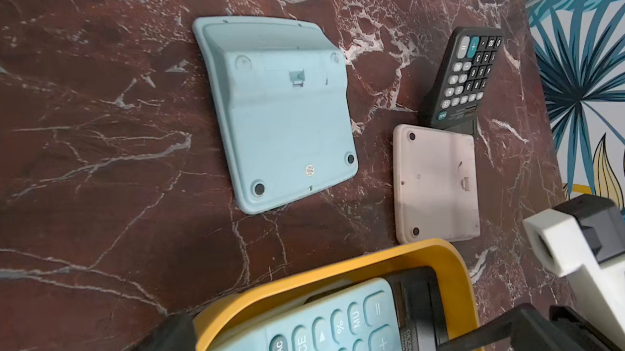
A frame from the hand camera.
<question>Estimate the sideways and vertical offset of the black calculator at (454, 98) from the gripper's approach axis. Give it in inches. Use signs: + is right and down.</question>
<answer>[4.9, 2.2]</answer>
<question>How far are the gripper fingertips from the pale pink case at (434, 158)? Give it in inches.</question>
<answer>11.5</answer>
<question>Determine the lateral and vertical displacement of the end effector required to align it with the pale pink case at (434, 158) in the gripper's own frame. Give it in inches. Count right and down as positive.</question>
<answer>[3.6, 3.9]</answer>
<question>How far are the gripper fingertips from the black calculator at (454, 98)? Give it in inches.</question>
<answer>13.6</answer>
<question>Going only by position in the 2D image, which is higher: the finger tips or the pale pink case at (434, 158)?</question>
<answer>the pale pink case at (434, 158)</answer>
